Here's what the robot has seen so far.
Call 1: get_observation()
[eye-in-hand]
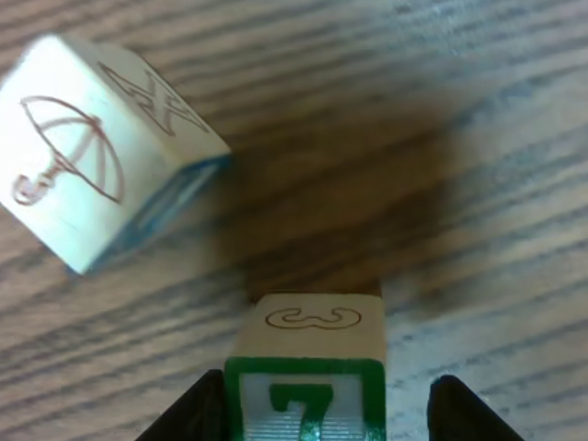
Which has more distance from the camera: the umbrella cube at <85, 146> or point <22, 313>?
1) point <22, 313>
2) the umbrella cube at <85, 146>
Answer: 1
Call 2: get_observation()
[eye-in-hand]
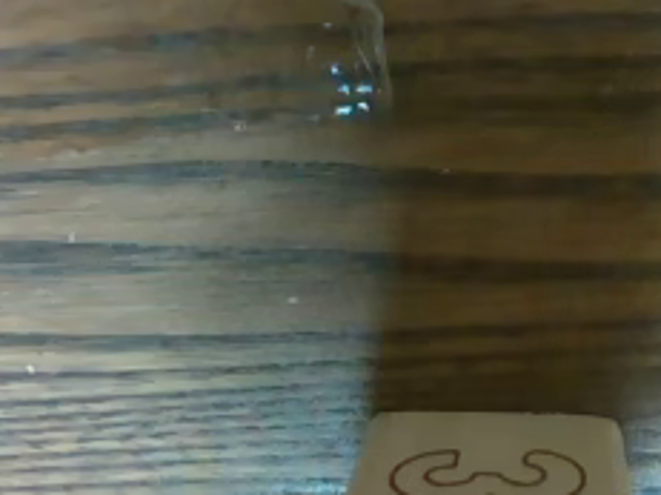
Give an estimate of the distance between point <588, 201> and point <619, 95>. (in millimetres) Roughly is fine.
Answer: 12 mm
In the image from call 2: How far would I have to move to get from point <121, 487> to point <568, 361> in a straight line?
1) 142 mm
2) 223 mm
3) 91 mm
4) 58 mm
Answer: 4
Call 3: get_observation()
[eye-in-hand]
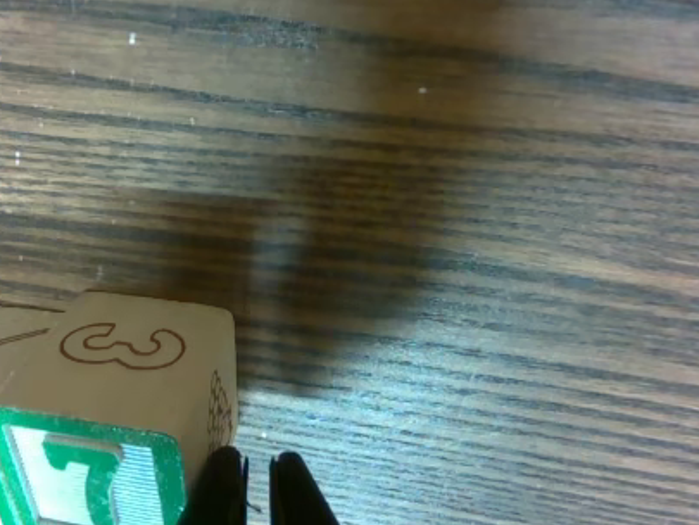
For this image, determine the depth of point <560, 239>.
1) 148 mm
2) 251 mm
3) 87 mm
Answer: 3
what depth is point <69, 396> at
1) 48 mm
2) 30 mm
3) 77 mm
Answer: 3
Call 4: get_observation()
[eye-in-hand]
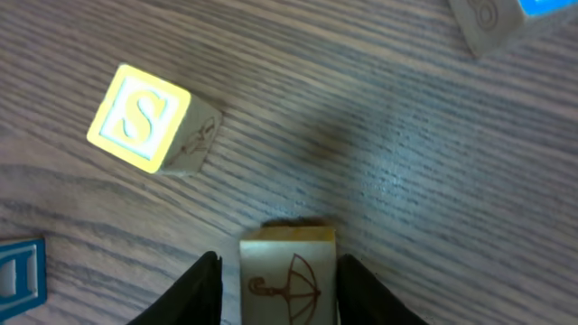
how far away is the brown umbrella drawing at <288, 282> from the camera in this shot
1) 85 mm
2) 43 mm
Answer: 1
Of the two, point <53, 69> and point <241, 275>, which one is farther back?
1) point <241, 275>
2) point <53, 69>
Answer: 2
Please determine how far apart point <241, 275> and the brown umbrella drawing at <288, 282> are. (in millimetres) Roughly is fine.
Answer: 14 mm
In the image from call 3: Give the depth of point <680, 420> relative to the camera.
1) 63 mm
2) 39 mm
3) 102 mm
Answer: 3
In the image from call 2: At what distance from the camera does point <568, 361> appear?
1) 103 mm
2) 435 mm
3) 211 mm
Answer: 1
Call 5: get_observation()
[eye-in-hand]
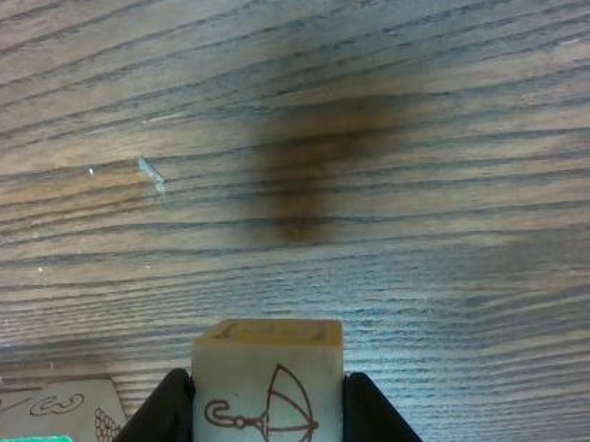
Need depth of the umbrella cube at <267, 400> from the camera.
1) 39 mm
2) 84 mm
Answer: 2
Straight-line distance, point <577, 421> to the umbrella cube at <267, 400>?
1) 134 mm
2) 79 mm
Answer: 1
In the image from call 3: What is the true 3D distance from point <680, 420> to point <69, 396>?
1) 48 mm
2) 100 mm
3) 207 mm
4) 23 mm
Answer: 2
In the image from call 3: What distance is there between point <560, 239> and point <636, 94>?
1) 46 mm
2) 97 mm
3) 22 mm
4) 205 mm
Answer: 3
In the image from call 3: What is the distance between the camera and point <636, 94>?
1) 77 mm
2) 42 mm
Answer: 1
